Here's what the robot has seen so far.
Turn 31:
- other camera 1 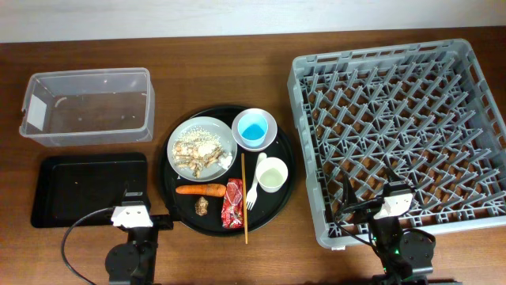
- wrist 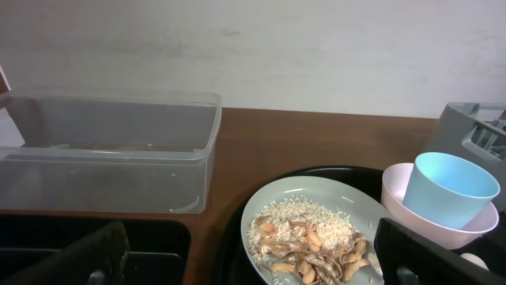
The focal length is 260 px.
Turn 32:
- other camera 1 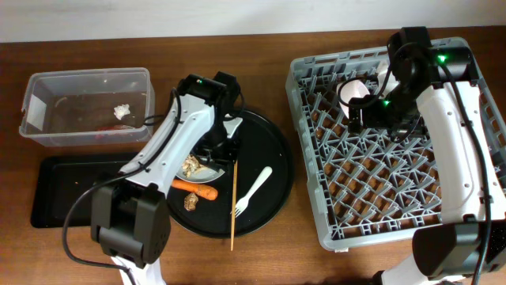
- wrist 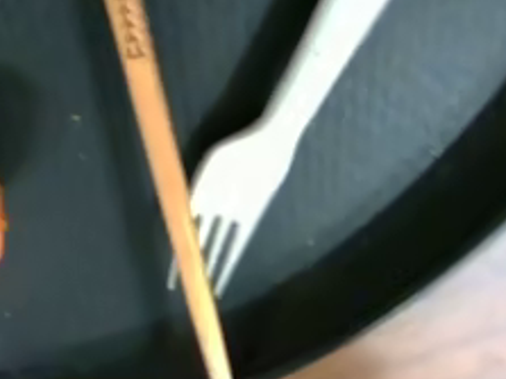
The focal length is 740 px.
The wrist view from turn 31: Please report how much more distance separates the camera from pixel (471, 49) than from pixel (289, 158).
4.4 in, approximately.
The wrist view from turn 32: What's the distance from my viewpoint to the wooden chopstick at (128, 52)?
Its depth is about 6.5 in.
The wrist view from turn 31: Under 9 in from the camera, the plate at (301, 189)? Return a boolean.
False
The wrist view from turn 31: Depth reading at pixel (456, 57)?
About 22.3 in from the camera.
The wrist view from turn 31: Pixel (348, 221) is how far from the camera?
Looks like 12.6 in.
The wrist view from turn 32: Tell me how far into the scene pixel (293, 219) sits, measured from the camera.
That's 9.2 in.
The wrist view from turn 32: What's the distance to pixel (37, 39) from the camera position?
The depth is 6.7 in.
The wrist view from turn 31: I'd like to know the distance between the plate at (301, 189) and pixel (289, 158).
I get 3.8 in.
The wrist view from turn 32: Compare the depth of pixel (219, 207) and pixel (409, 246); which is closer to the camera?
Pixel (219, 207) is nearer the lens.
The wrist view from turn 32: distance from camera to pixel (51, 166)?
It's 7.7 in away.
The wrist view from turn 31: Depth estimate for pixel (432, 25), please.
21.0 in from the camera.
